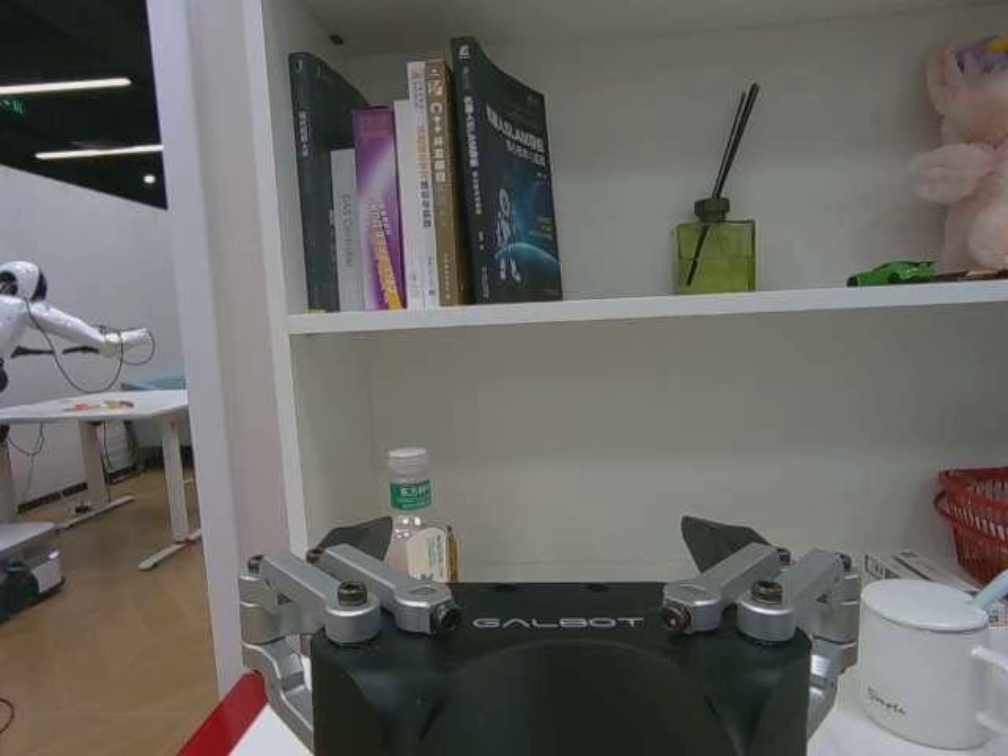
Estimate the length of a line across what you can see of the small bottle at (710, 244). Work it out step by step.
Real size ≈ 9.1 cm
Endpoints: (676, 244), (753, 244)
Size in the image = 753 − 676 = 77 px
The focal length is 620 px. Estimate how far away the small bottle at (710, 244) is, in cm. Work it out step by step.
Depth = focal length × real size / size in the image = 620 × 9.1 / 77 = 73.3 cm
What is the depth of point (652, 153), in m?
0.768
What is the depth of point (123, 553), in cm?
313.9
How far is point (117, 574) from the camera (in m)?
2.883
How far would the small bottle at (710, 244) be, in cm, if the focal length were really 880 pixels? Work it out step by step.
Depth = focal length × real size / size in the image = 880 × 9.1 / 77 = 104.0 cm
